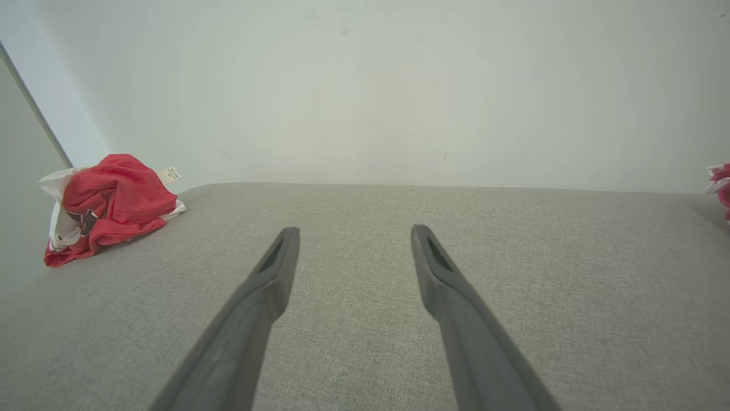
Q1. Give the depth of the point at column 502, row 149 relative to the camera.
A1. 51.2 centimetres

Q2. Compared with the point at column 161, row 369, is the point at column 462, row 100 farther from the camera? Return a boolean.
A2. true

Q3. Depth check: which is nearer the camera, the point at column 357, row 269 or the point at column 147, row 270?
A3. the point at column 357, row 269

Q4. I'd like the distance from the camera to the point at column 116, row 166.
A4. 39.5 centimetres

